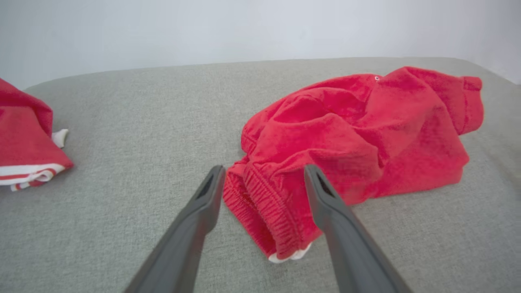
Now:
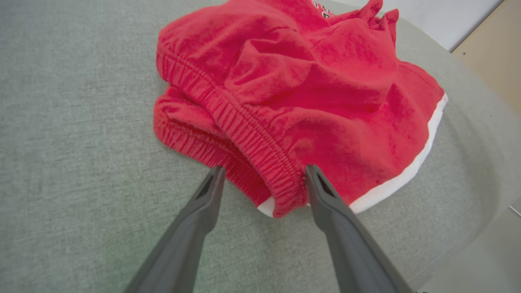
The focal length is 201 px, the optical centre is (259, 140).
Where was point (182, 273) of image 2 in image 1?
on the gripper
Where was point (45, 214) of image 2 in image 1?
[204, 263]
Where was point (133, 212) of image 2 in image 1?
[259, 266]
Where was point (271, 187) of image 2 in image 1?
moved
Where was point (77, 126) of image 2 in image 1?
hidden
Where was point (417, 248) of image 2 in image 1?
out of view
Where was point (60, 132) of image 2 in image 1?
hidden
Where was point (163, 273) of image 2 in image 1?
on the gripper
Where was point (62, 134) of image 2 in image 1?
hidden
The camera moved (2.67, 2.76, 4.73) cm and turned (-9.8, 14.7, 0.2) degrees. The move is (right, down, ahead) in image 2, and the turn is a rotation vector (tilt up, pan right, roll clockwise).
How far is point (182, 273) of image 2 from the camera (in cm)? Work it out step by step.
In image 1: it moves with the camera, so can't triangulate
Depth by eye ≈ 5.8 cm
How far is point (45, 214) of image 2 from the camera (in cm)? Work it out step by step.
In image 1: (204, 263)
Lens distortion: too large to triangulate
Depth by eye ≈ 8.7 cm
